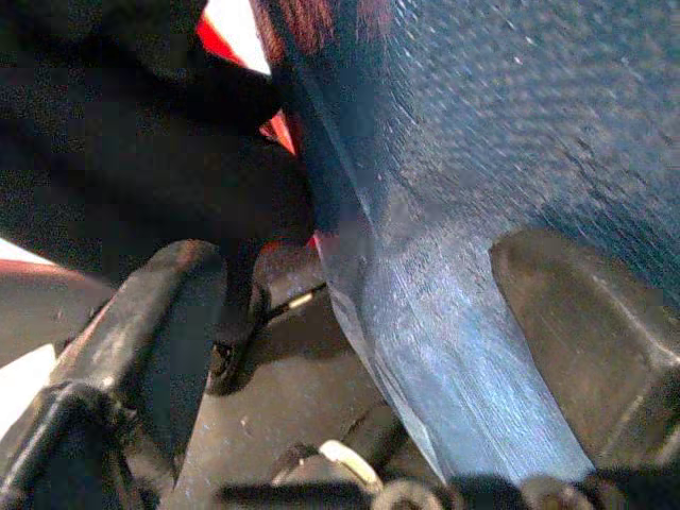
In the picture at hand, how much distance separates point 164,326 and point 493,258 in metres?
0.077

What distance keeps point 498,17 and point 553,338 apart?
62 millimetres

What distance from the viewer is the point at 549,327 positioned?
82 millimetres

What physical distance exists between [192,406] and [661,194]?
0.090 metres

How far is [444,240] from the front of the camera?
15.3 centimetres

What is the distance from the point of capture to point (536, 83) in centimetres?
8.1

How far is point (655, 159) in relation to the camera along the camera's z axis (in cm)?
7.6

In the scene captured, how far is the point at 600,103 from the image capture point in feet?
0.251

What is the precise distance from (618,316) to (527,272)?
2.5 cm

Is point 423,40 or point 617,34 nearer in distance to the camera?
point 617,34

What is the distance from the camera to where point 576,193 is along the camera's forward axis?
0.087 m

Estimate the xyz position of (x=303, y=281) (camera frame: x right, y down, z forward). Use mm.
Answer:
(-60, 52, 701)

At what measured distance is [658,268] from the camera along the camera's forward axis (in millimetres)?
79

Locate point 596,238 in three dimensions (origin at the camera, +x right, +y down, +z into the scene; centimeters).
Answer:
(5.3, -0.2, 8.9)

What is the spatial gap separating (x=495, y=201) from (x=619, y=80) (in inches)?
1.60

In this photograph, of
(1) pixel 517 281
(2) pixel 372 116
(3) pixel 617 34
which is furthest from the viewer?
(2) pixel 372 116

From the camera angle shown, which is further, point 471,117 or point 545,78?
point 471,117

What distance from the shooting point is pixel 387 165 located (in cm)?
15.6

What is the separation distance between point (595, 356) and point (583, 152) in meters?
0.038

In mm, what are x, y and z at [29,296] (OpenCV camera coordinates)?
(-233, 36, 319)

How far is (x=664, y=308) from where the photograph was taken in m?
0.064

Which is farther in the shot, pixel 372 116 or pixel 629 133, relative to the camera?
pixel 372 116

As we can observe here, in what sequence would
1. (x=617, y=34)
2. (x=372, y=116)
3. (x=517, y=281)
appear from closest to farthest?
(x=617, y=34)
(x=517, y=281)
(x=372, y=116)
